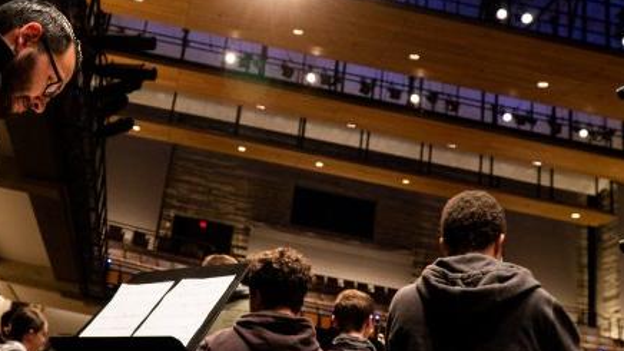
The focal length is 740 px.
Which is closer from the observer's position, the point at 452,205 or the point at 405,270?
the point at 452,205

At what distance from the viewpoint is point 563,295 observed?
1764cm

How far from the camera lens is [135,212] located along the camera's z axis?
634 inches

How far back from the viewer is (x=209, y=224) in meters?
16.4

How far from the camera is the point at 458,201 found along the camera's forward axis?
100 inches

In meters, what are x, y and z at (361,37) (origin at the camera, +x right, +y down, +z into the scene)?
(0.69, -1.95, 10.70)

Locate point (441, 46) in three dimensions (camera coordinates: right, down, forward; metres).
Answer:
(1.79, -1.79, 10.62)

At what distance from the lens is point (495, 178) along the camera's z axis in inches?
684

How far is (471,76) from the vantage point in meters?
11.5

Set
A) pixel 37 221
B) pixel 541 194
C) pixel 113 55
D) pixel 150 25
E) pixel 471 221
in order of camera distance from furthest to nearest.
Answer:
pixel 541 194 → pixel 150 25 → pixel 113 55 → pixel 37 221 → pixel 471 221

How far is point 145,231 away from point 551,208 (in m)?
8.67

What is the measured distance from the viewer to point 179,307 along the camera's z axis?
2.13 metres

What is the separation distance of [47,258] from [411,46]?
632cm

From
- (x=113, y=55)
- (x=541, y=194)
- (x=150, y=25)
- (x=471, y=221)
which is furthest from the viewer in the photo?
(x=541, y=194)

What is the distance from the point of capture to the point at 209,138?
14.9 m

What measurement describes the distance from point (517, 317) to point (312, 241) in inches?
578

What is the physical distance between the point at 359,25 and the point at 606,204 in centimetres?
1015

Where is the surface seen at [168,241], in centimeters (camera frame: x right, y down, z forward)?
(-306, 140, 1550)

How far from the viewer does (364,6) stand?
9.72 meters

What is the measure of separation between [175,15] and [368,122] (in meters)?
4.23

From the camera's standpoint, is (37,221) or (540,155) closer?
(37,221)

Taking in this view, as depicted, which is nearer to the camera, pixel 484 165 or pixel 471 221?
pixel 471 221

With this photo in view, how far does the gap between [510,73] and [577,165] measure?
12.8 ft
